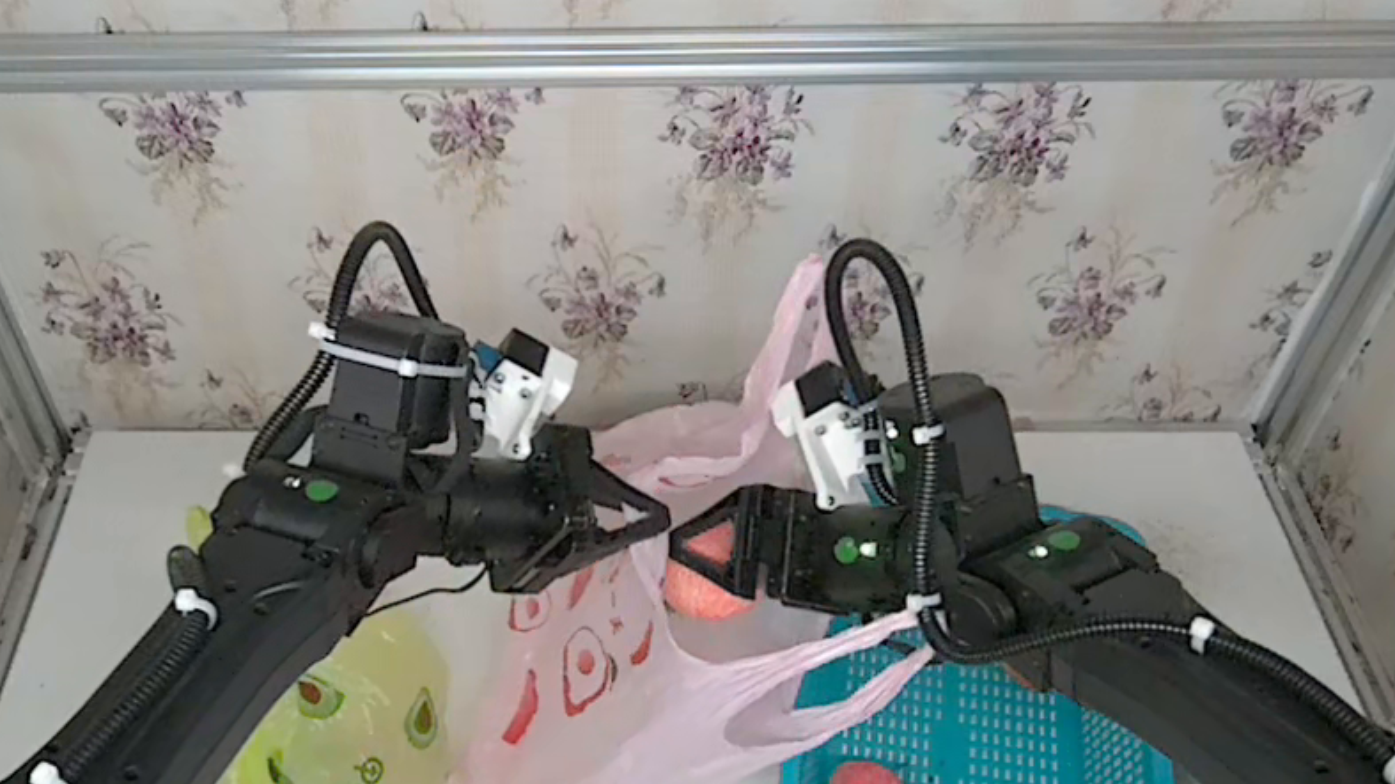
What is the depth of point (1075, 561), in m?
0.63
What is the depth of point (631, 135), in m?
1.04
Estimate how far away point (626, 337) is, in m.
1.19
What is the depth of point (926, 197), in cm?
109.1
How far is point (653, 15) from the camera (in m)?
0.97
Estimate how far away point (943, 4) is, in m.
0.97
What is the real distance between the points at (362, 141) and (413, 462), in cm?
46.8
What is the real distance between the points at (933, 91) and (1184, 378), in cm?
40.7
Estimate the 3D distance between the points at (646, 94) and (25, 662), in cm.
68.0
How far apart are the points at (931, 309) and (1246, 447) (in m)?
0.35
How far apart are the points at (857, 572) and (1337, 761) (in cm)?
28.0
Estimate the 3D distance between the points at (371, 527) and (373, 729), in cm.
27.4
